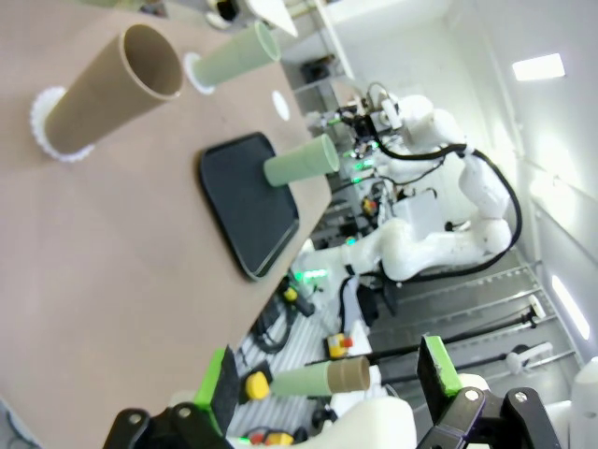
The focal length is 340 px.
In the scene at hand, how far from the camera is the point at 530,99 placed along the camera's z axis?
9.699 feet

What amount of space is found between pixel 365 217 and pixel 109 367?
251.8cm

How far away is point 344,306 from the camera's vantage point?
1.380 meters

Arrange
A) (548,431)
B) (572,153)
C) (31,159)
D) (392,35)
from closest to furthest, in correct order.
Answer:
(548,431) < (31,159) < (572,153) < (392,35)

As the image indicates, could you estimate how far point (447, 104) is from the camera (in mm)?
4854

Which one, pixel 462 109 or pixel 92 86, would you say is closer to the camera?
pixel 92 86

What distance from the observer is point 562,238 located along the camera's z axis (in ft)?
10.305

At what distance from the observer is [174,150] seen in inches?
20.17

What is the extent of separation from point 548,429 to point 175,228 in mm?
487

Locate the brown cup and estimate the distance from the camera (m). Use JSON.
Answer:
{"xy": [112, 89], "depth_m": 0.246}

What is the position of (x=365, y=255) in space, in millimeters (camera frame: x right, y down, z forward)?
(225, 85, 1121)

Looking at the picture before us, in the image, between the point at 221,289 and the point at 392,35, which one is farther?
the point at 392,35

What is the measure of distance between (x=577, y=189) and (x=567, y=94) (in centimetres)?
93.1

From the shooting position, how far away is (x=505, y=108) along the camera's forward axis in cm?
373.6

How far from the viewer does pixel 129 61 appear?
0.972ft

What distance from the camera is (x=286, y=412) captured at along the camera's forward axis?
859 mm

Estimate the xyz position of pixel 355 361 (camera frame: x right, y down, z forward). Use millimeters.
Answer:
(137, 315, 770)

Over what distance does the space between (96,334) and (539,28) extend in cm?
362.5
